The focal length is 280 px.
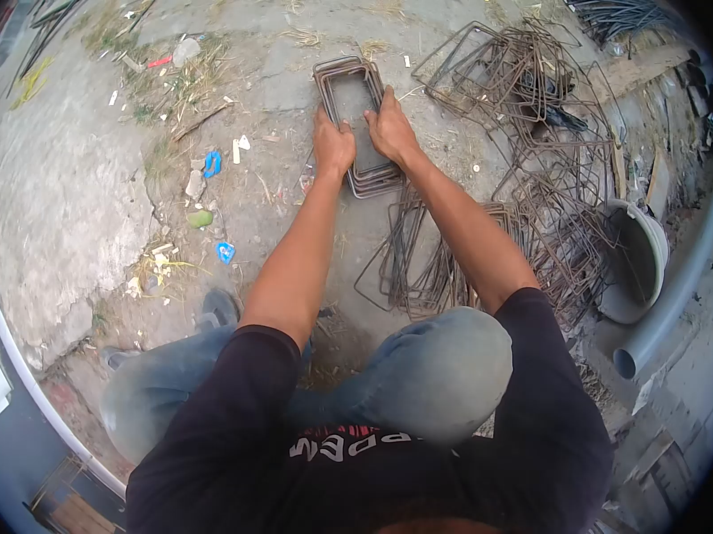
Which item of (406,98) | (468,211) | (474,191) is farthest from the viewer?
(474,191)

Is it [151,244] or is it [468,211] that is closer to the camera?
[468,211]

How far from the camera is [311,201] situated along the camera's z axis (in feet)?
1.237

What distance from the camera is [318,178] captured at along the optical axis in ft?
1.303

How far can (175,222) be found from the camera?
21.97 inches

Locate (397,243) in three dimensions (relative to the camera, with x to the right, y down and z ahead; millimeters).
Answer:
(86, -48, 567)

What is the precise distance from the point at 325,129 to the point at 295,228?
0.188 meters

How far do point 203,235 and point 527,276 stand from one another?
0.642 m

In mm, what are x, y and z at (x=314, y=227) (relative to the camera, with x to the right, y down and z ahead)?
(-56, -53, 365)

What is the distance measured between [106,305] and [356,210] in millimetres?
783

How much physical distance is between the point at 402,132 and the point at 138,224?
651 mm

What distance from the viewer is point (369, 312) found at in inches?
24.39

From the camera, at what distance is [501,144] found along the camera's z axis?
1.663ft

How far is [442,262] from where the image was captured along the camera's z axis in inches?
22.95

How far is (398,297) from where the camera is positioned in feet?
1.902

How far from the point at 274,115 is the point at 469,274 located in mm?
481

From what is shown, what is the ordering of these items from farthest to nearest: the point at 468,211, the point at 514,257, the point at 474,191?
1. the point at 474,191
2. the point at 468,211
3. the point at 514,257

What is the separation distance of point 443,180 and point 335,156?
170 mm

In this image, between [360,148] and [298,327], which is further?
[360,148]

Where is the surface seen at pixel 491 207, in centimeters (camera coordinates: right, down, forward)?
(30.2, -13.2, 55.2)

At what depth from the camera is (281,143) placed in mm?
519

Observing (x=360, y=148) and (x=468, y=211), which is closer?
(x=468, y=211)

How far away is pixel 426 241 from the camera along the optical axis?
1.883 feet
